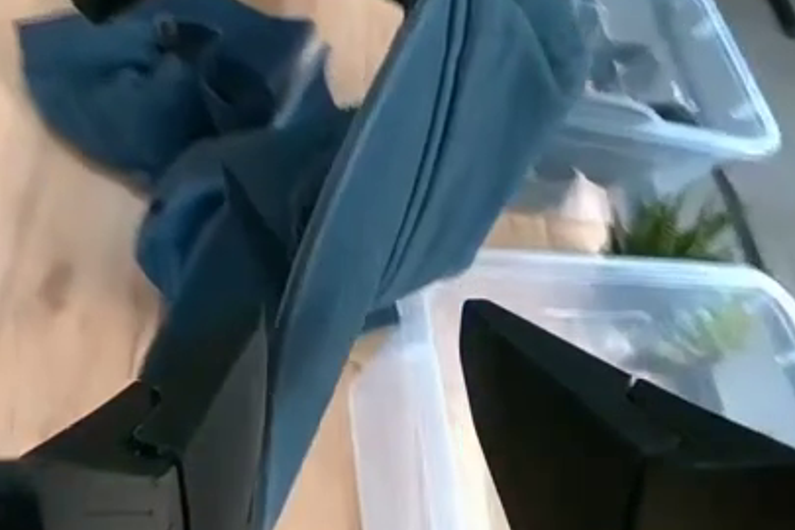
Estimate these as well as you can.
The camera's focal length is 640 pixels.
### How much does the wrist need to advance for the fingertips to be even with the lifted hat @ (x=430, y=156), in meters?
0.059

